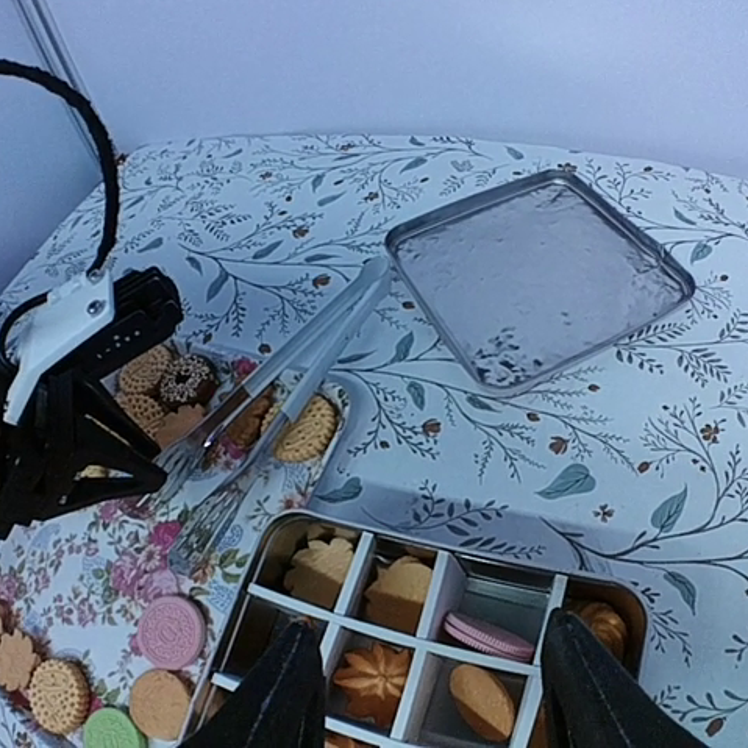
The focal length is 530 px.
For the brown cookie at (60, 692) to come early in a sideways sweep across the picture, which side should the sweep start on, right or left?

Left

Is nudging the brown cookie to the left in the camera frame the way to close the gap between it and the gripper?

No

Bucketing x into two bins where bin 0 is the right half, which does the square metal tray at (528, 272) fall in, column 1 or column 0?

Column 0

